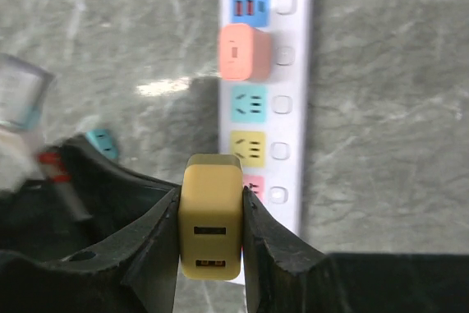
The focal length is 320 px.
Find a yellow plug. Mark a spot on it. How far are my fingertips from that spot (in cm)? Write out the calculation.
Where the fingertips would meet: at (211, 197), depth ≈ 14.9 cm
Yellow plug: at (210, 209), depth ≈ 12.6 cm
Forward = object depth - fingertip depth = 12.6 - 14.9 = -2.3 cm
Right of the fingertips ≈ 0.0 cm
Down from the fingertips ≈ 0.2 cm
Total distance = sqrt(forward^2 + right^2 + down^2) = sqrt((-2.3)^2 + 0.0^2 + 0.2^2) = 2.3 cm
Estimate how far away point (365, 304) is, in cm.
3.1
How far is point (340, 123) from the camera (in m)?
0.301
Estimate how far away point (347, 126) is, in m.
0.299
